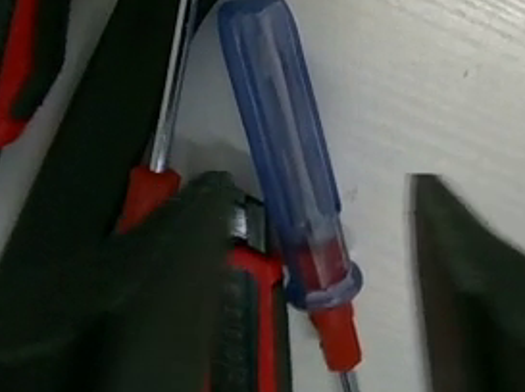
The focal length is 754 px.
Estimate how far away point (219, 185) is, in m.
0.14
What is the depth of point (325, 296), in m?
0.19
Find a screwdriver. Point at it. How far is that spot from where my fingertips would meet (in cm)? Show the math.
Where the fingertips would meet: pixel (317, 189), depth ≈ 14.9 cm
Screwdriver: pixel (279, 145), depth ≈ 17.7 cm
Forward = object depth − fingertip depth = 17.7 − 14.9 = 2.8 cm
Right of the fingertips ≈ -1.0 cm
Down from the fingertips ≈ -0.7 cm
Total distance = √(forward² + right² + down²) = √(2.8² + (-1.0)² + (-0.7)²) = 3.1 cm
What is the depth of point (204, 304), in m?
0.12
